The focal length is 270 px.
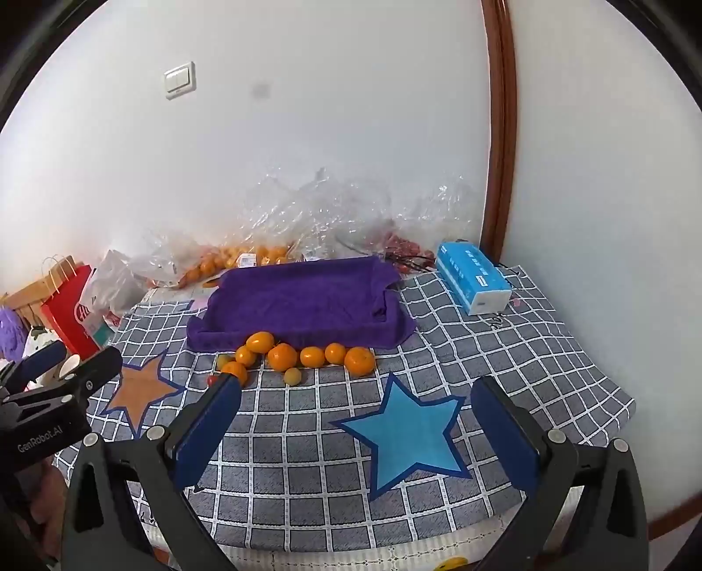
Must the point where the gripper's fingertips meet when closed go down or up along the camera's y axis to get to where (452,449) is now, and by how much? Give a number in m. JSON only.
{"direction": "down", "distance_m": 0.139}

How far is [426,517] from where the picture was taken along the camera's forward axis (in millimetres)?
208

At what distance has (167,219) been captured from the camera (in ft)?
1.953

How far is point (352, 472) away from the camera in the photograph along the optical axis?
25.6cm

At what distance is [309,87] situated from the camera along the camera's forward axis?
1.531 ft

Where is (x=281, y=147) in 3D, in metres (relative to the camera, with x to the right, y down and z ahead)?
(-0.178, -0.355, 0.545)

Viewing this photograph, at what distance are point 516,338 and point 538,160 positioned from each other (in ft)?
1.369

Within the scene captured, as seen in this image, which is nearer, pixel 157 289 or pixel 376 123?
pixel 376 123

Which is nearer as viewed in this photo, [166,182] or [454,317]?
[454,317]

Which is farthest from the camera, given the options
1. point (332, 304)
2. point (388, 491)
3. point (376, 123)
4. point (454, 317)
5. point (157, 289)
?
point (157, 289)

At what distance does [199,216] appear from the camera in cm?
61.0

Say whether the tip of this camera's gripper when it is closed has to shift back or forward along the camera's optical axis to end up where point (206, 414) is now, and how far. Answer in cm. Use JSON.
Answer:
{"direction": "back", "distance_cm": 5.2}

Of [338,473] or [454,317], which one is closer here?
[338,473]

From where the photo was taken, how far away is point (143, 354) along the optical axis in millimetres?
396

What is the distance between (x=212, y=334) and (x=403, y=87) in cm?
65.6

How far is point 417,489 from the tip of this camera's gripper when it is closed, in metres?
0.211

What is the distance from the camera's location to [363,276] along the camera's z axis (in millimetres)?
552

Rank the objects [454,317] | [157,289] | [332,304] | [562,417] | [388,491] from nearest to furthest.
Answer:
[388,491], [562,417], [454,317], [332,304], [157,289]

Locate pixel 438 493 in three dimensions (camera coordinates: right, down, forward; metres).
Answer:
(0.089, 0.211, 0.228)

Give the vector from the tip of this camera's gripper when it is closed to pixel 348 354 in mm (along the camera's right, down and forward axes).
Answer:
(-13, 40, 240)

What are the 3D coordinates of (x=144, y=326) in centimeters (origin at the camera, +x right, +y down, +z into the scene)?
(-46.5, 6.0, 45.6)

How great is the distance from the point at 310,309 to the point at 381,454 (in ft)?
0.939

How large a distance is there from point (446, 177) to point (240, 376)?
2.116 feet

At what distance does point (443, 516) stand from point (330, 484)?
13.0 cm

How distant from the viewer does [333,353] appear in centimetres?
37.5

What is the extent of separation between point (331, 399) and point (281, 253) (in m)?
0.389

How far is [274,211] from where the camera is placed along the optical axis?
1.919ft
